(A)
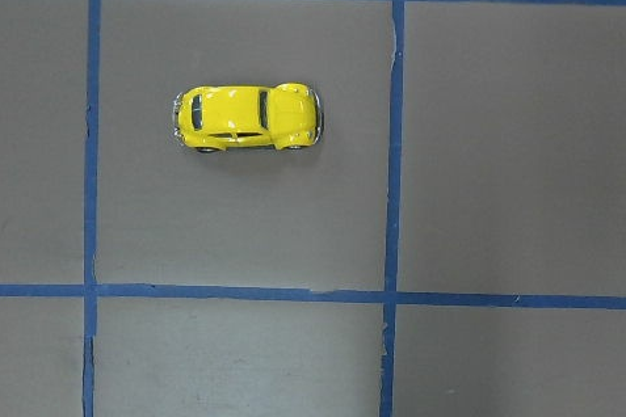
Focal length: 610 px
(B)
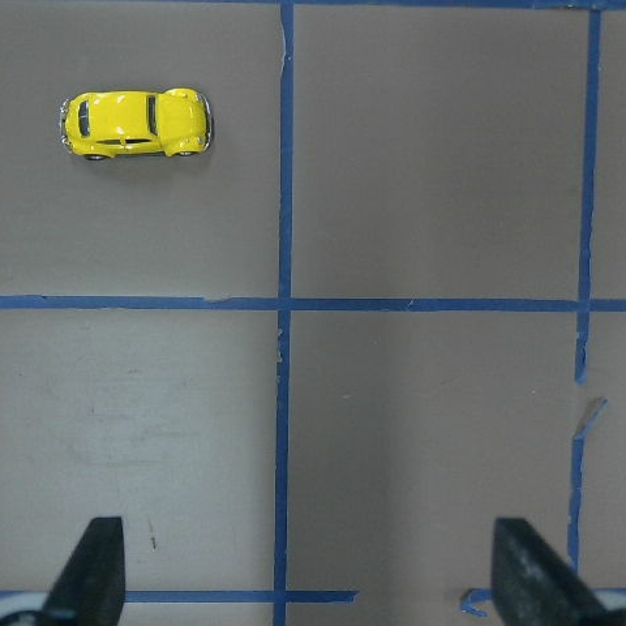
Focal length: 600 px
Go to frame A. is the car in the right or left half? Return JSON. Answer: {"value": "left"}
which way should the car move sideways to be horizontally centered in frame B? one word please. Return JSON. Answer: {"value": "right"}
